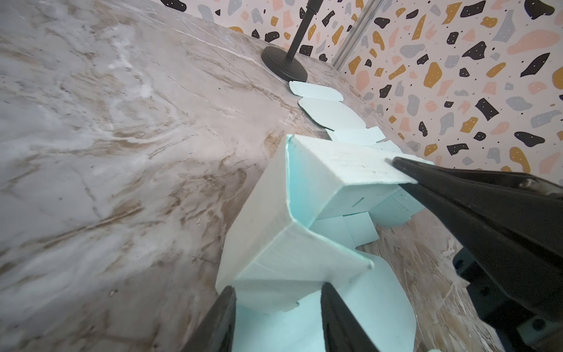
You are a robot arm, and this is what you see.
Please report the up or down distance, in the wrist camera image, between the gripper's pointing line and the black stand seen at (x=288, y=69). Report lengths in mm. 105 mm up
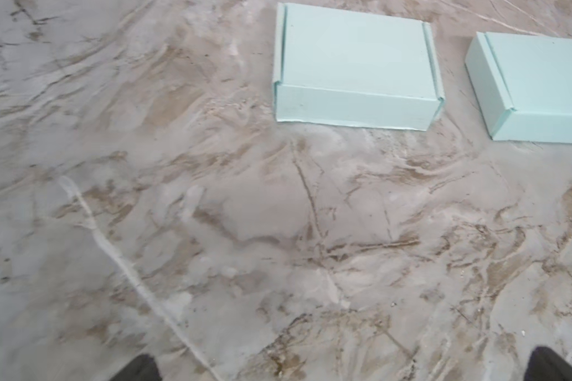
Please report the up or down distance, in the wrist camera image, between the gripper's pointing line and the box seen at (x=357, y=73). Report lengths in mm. 3 mm up
